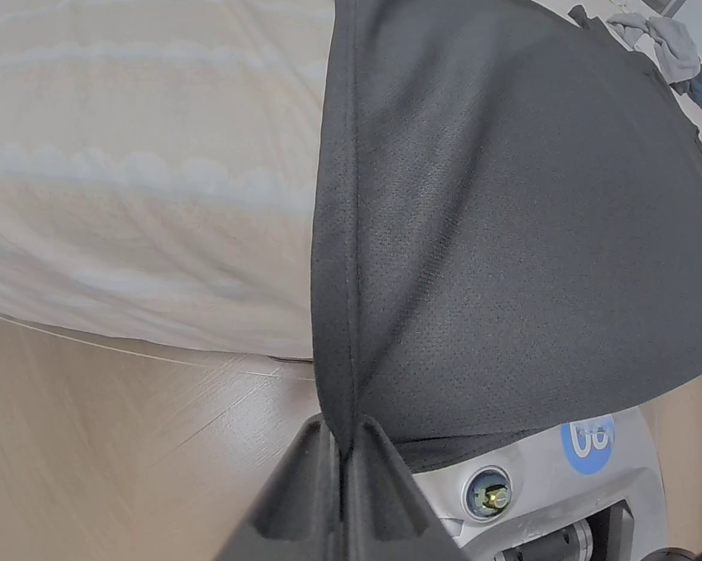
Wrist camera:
Question: What's the camera's distance to the point at (207, 459)? (in cm)
Answer: 41.6

Question: Depth to the point at (268, 85), please. (in cm)
Answer: 13.2

Question: Work out how far the point at (173, 362) is from the camera's viewpoint. (in cm)
Answer: 45.4

Question: distance from the point at (200, 383) to the point at (268, 85)? (in cm)
Answer: 46.0

Question: Give the depth of the point at (200, 383) relative to the camera. (in cm)
Answer: 45.4

